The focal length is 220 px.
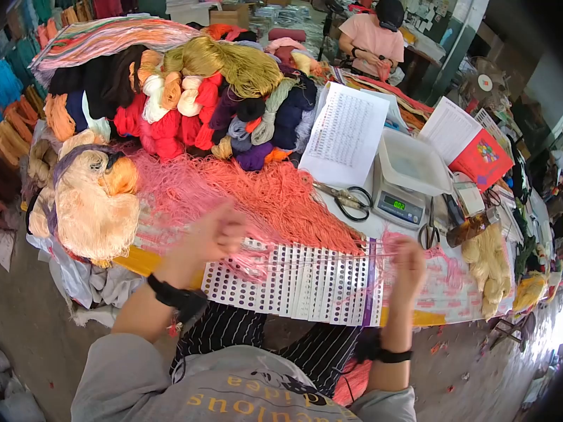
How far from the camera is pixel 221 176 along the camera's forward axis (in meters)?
0.553

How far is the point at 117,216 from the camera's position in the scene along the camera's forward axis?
47.8 cm

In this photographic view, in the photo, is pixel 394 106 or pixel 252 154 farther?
pixel 394 106

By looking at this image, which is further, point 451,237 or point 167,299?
point 451,237

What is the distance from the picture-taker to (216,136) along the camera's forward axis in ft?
1.666

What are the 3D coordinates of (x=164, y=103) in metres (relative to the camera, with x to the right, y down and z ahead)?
(-0.277, -0.261, 0.419)

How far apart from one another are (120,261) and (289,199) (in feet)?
1.628

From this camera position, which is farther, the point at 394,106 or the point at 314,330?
the point at 394,106

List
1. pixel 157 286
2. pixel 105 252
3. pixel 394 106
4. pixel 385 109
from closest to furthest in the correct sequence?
pixel 157 286 → pixel 105 252 → pixel 385 109 → pixel 394 106

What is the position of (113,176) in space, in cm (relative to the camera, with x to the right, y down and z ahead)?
(-46.1, -9.8, 46.0)

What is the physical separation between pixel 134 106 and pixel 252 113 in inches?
13.35

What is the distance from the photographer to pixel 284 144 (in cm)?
53.8

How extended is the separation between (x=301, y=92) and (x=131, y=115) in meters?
0.462

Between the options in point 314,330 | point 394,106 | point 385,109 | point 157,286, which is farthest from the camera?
point 394,106

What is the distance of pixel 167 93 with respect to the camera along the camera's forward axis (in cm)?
40.8

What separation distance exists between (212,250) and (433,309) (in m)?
0.668

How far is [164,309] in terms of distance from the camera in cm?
29.6

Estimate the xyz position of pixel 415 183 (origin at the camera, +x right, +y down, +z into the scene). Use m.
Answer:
(0.440, -0.091, 0.605)

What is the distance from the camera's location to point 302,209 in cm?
57.2

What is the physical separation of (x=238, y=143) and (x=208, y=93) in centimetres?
15.0

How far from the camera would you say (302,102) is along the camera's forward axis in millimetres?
481

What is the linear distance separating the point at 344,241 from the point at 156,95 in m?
0.604

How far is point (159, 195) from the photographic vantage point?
0.531 meters
